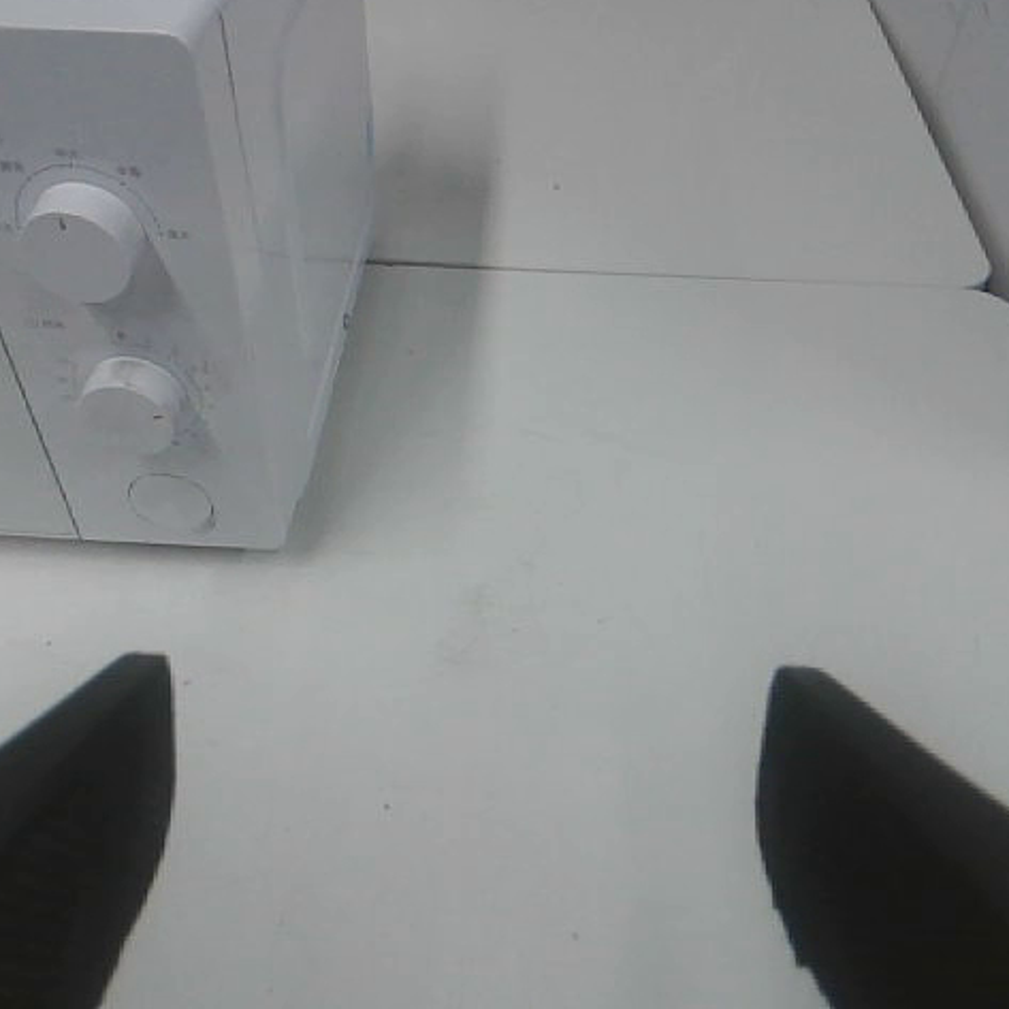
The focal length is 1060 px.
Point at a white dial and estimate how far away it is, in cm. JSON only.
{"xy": [82, 235], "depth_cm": 34.5}
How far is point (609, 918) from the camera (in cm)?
37.2
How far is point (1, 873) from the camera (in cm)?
7.1
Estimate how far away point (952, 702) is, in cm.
43.1
